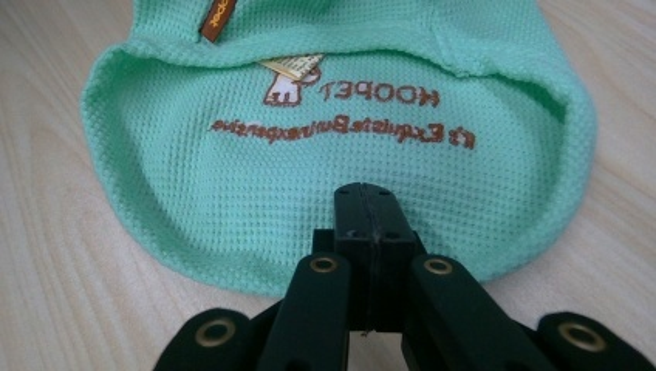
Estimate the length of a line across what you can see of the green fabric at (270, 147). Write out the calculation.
Actual size ~ 15.4 cm
Opposite edges: (90, 147), (593, 147)
Size in the image = 593 - 90 = 503 px
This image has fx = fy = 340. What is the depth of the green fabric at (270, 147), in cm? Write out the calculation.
Distance from the camera = focal length * actual size / size in the image = 340 * 15.4 / 503 = 10.4 cm
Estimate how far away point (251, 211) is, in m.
0.10
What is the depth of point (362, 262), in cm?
7.2
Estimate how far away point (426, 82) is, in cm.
11.2
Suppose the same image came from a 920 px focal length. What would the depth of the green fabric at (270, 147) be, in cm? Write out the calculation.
Distance from the camera = focal length * actual size / size in the image = 920 * 15.4 / 503 = 28.2 cm
